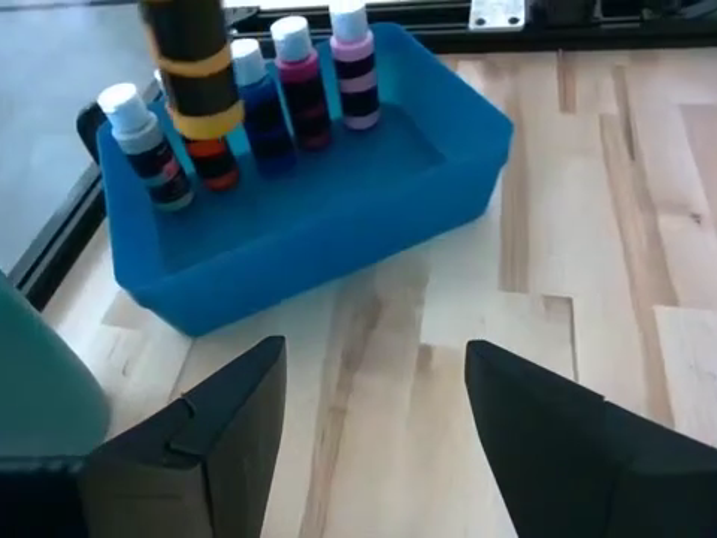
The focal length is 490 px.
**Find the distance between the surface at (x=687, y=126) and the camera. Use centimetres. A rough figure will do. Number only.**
38

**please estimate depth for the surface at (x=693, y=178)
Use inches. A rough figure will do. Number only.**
14

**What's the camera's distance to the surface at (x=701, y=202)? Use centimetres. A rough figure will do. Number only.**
33

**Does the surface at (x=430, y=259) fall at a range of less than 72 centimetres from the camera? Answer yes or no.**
yes

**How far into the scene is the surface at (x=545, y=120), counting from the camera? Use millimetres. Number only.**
402

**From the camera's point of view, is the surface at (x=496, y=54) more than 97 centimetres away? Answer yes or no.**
no

